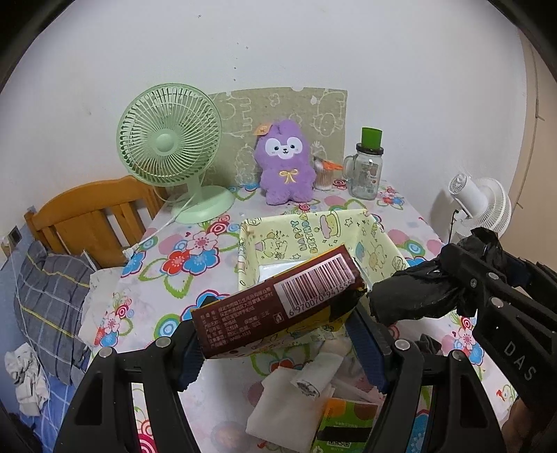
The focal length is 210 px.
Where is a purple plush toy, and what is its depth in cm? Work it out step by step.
Position in the image: (285, 164)
Opposite edges: (260, 168), (310, 158)
Span in pixels = √((310 - 260)² + (168 - 158)²) = 51 px
Physical span ≈ 12.6 cm
Depth = focal length · physical span / span in pixels = 210 · 12.6 / 51 = 51.9 cm
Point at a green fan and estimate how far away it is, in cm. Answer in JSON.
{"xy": [171, 139], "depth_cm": 31.2}
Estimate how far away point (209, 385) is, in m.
0.211
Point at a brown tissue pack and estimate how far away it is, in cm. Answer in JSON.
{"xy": [279, 307], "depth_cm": 7.9}
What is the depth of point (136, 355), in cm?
6.4
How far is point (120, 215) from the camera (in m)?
0.600
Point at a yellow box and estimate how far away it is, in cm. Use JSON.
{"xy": [378, 240], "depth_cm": 27.8}
